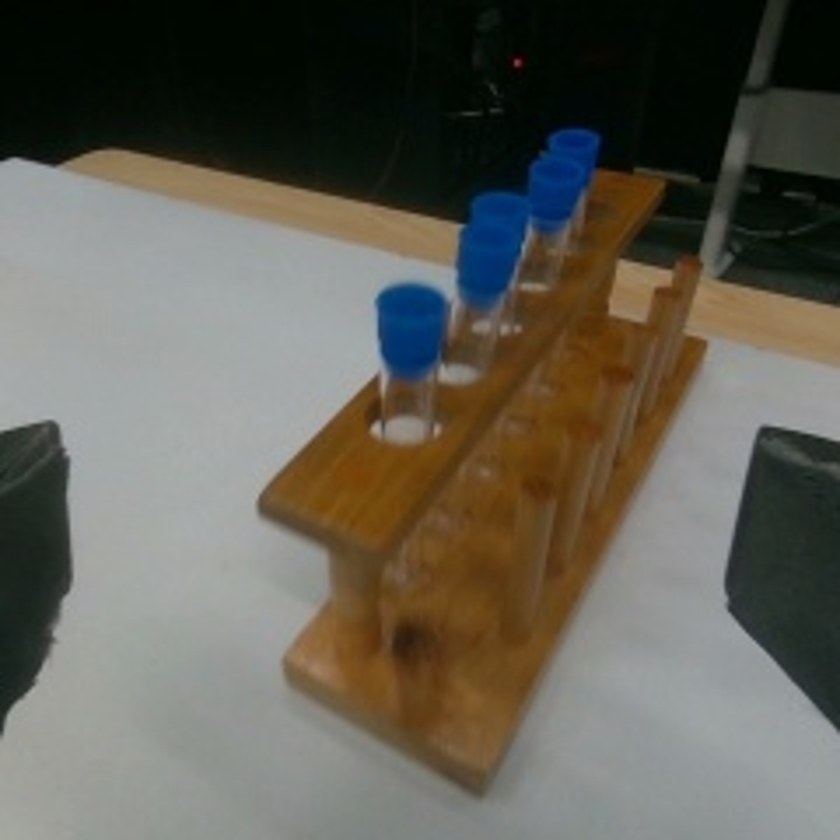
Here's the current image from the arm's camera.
Q: Which of the wooden tube rack near 463,523 and the blue stopper near 488,246 is at the greater distance from the camera?
A: wooden tube rack
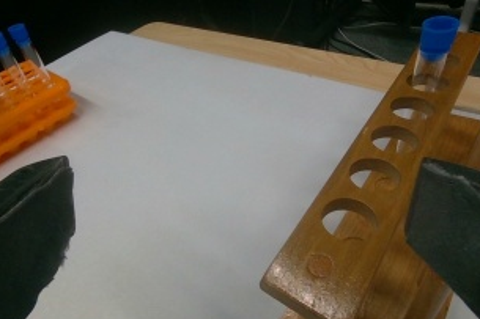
Q: Which of the blue cap near 439,27 and the test tube near 18,30 is at the greater distance from the camera?
A: test tube
